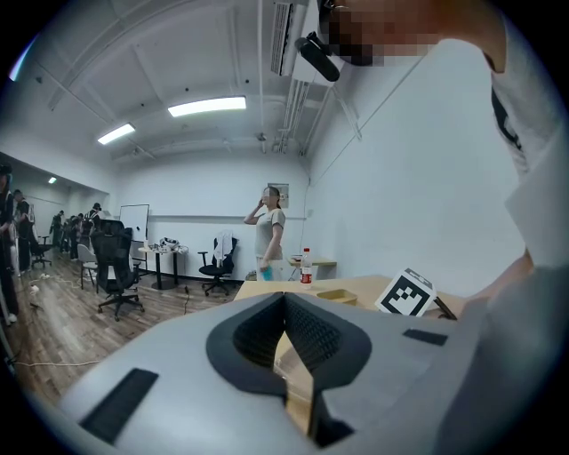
> depth of point x=331, y=218
Measure in m. Just the number.
1.85
> I want to know how far the person located at x=270, y=230 is from the camera. Measure in m. Just the number.
1.34
> Tell which is farther away: point x=279, y=215 or point x=228, y=176.
point x=228, y=176
> Measure how much further back point x=247, y=180 is relative to point x=355, y=116. Measure in m. Just the number.
1.63
> Give an estimate of the distance between point x=247, y=180 and the person located at x=270, y=230. Measure in m. Just the number.
1.93
> Find the distance between point x=268, y=135 and the camera. Measure in m. Just the number.
2.45
